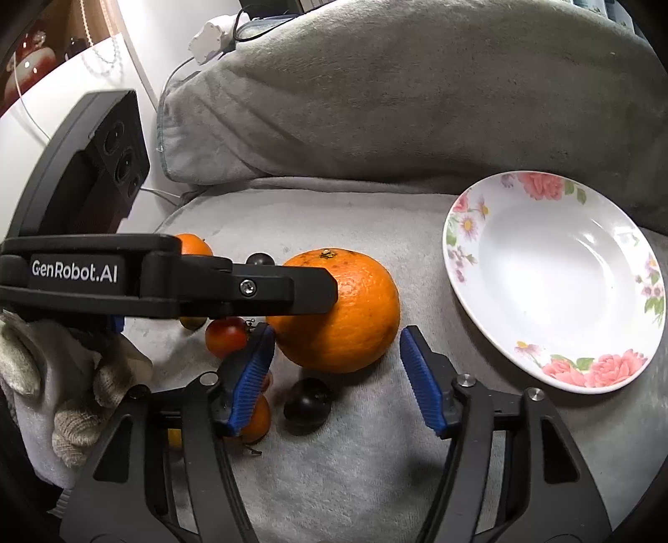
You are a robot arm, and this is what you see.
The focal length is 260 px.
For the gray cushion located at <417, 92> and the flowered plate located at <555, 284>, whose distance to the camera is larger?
gray cushion

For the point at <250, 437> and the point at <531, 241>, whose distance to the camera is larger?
point at <531, 241>

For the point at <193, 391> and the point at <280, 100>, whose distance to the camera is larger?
point at <280, 100>

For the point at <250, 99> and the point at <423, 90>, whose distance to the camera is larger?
point at <250, 99>

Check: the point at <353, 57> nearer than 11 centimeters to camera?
nope

